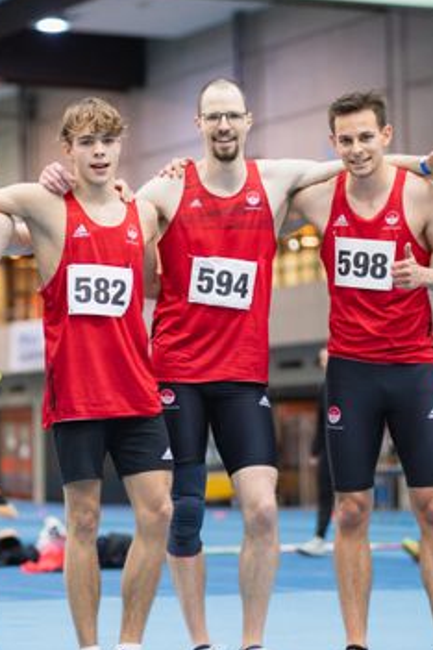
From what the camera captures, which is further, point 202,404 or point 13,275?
point 13,275

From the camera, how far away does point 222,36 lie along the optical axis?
3187cm

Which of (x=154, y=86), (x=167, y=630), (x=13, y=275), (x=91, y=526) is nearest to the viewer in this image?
(x=91, y=526)

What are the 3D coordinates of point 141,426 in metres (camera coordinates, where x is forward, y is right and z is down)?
(7.01, -0.27, 0.36)

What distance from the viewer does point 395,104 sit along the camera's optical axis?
94.7 ft

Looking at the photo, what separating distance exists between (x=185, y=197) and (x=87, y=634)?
164 cm

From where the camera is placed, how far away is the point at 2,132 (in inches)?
1501

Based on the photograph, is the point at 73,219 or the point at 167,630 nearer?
the point at 73,219

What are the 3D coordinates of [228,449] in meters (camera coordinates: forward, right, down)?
(7.28, 0.04, 0.45)

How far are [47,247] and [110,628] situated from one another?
3188 mm

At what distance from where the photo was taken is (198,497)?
7302 millimetres

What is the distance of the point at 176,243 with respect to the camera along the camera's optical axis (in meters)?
7.29

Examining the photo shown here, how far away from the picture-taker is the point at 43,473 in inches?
1469

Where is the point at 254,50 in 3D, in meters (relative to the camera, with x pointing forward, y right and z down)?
(31.29, 0.61, -4.35)

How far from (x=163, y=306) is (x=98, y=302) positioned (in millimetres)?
423

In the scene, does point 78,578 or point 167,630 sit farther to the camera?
point 167,630

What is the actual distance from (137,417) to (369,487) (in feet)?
3.09

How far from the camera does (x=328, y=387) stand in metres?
7.39

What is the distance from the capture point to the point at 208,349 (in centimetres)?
723

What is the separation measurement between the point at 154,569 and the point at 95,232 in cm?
122

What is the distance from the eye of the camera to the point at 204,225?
7.29 metres

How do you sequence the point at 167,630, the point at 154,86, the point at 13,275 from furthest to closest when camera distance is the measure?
the point at 13,275 > the point at 154,86 > the point at 167,630

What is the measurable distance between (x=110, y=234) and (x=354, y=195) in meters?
0.97
